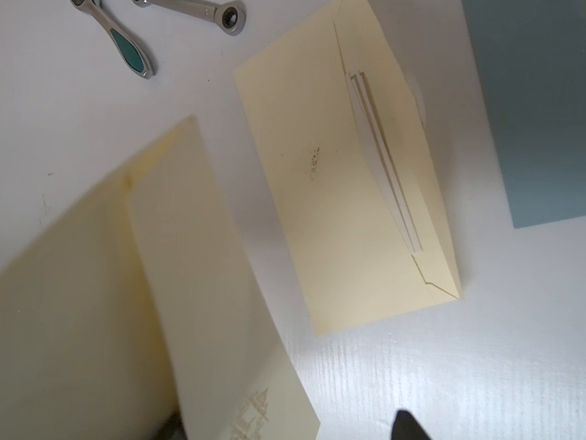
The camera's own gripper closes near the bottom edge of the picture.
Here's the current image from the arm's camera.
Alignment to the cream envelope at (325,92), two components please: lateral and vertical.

2.8 centimeters to the right and 5.3 centimeters up

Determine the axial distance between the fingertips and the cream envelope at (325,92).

~22.8 centimeters

